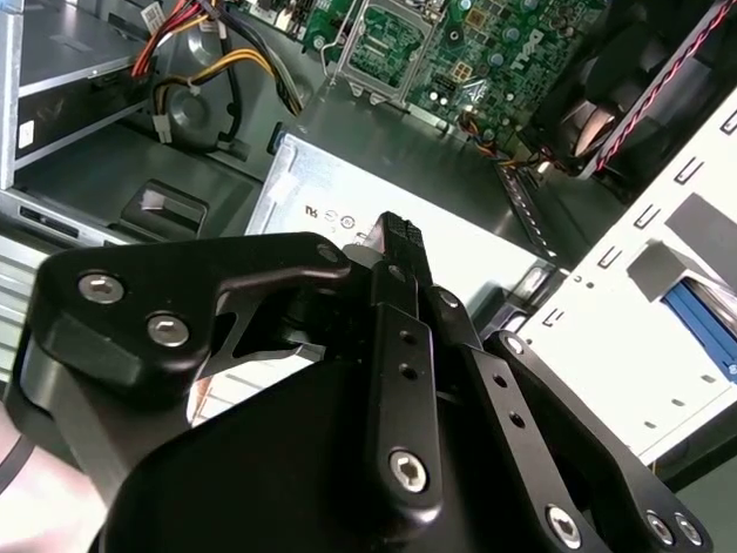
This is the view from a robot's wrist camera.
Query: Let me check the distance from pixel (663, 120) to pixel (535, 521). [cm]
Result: 17.7 cm
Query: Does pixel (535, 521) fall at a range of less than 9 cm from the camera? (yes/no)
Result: Yes
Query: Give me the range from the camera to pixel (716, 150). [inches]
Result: 6.8 in
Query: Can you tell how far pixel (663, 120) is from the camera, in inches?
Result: 7.1 in
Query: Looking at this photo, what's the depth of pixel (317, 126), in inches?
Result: 8.5 in
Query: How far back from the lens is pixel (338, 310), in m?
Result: 0.114 m
